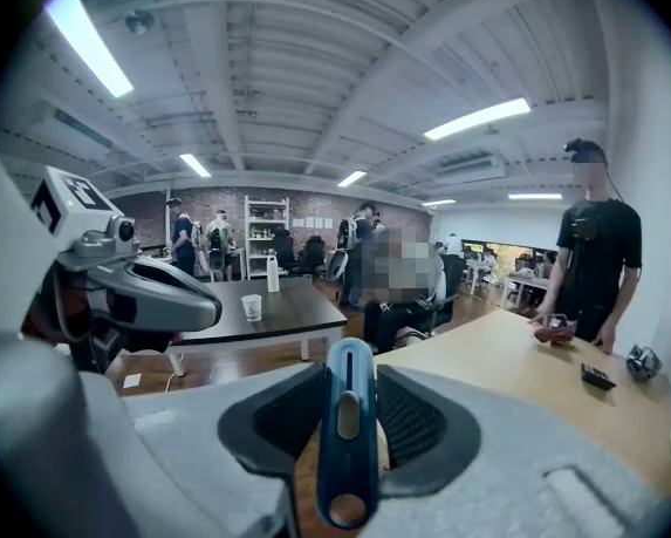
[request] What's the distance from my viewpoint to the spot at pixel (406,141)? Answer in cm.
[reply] 249 cm.
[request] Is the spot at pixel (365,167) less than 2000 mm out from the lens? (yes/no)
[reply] No.
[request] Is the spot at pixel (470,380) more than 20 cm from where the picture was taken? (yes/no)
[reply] Yes.
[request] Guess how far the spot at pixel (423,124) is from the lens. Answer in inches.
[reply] 78 in.
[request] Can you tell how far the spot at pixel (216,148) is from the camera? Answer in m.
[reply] 2.67 m.
